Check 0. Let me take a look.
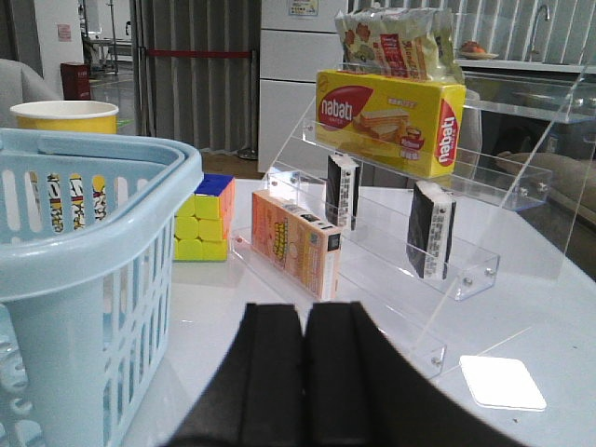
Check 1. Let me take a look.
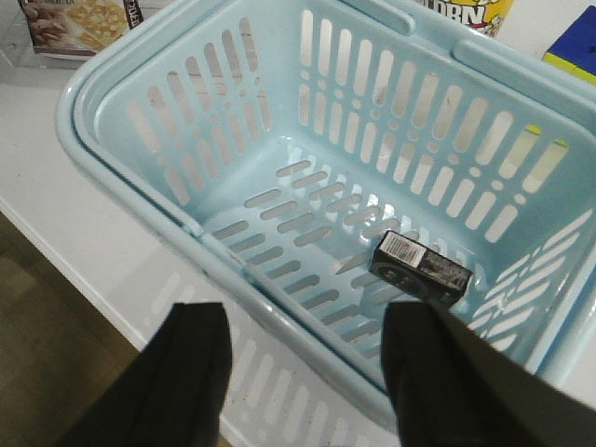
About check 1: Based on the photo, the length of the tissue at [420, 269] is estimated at seven centimetres.
